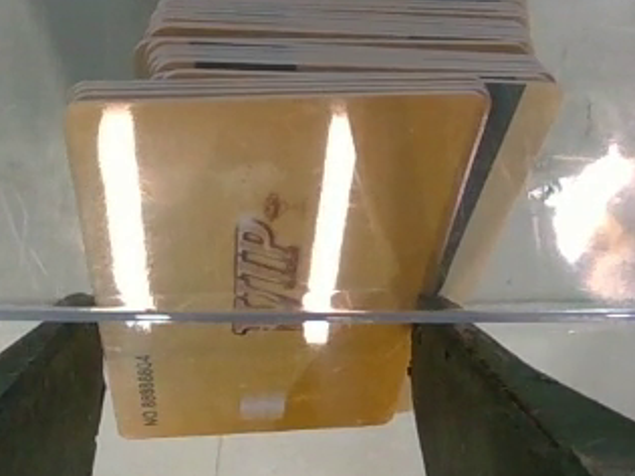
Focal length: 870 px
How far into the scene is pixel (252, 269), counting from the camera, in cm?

12.9

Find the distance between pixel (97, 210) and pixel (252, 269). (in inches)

1.0

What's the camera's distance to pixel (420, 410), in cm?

14.2

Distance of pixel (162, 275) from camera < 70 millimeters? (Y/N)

N

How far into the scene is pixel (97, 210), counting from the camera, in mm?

118

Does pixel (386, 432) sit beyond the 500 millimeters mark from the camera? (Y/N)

N

